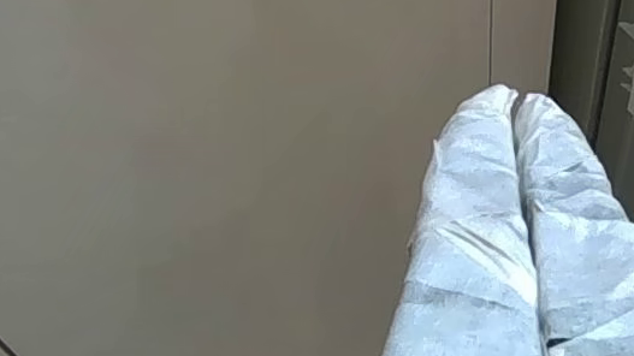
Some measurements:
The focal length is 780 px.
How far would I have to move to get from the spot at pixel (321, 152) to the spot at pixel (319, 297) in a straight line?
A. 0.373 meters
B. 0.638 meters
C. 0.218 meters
C
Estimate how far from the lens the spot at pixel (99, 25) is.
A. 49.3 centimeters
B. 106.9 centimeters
A
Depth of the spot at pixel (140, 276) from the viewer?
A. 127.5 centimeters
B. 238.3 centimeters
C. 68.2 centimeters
C
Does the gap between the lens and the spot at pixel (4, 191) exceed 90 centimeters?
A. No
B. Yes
A
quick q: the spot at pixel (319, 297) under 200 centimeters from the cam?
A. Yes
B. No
A
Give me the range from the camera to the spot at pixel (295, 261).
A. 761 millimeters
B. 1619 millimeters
A
